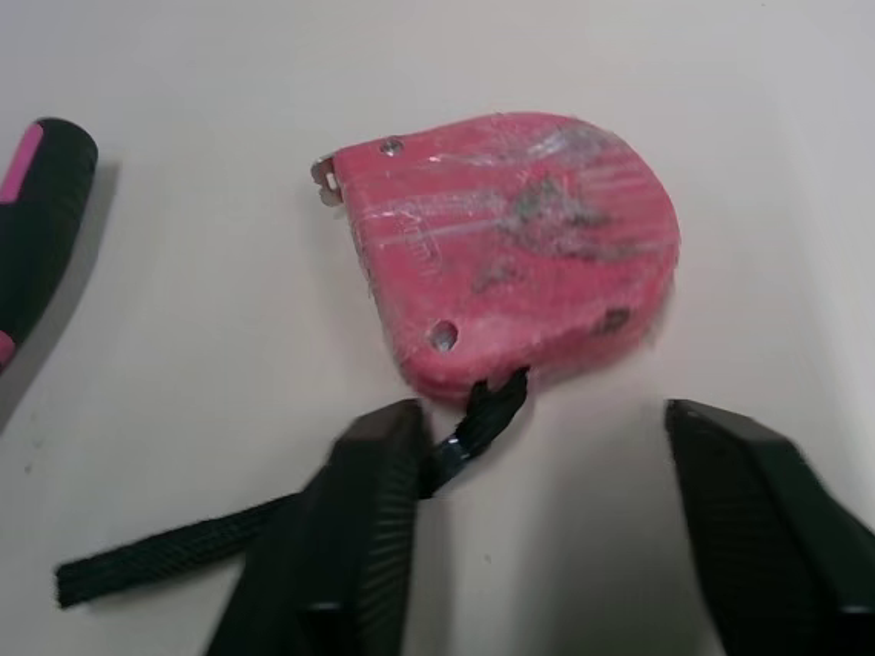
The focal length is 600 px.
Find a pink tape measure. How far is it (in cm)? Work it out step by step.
Pixel: (515, 235)
Edges: (372, 291), (668, 198)
Size in pixels = √((668 - 372)² + (291 - 198)²) = 310 px
True size ≈ 5.7 cm
Distance = focal length · true size / size in pixels = 600 · 5.7 / 310 = 11.0 cm
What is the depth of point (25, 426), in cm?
10.7
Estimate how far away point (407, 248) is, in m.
0.107
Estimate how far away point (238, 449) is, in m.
0.104
